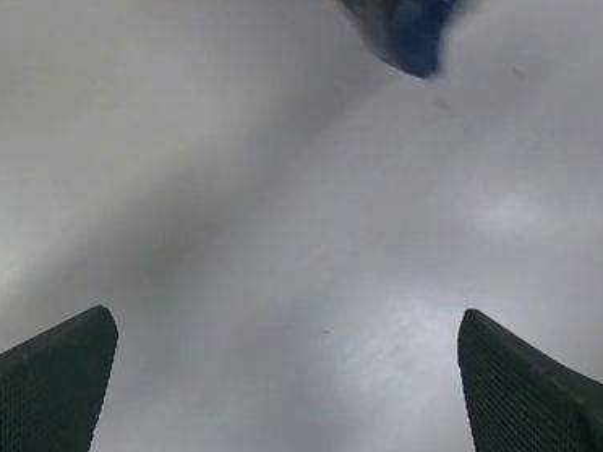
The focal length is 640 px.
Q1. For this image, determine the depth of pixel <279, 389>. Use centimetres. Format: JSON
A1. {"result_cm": 26.9}

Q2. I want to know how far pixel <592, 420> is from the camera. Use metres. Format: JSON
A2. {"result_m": 0.082}

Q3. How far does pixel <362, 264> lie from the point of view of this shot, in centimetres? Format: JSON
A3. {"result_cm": 29.1}

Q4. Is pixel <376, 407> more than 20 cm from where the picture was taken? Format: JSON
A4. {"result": true}

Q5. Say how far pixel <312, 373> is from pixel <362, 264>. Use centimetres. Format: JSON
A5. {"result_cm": 5.4}

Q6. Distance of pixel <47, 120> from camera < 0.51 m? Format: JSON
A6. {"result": true}

